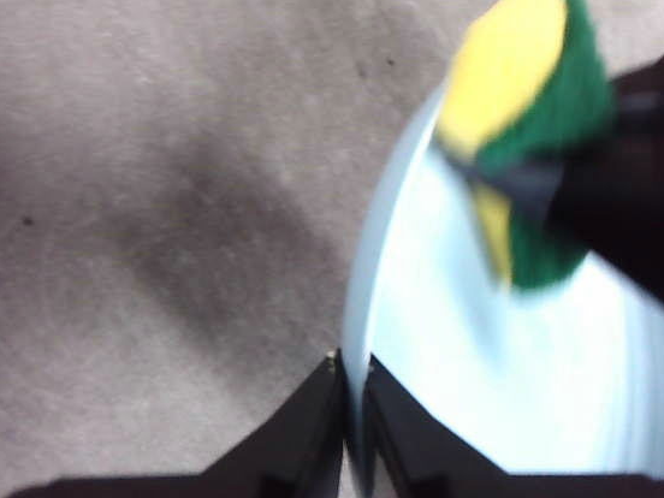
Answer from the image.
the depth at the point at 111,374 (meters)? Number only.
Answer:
0.220
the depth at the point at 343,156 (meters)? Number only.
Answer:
0.299
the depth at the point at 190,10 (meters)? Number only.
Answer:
0.278
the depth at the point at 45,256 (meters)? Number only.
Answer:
0.217
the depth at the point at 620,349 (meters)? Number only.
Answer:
0.212
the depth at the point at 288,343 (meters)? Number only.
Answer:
0.259
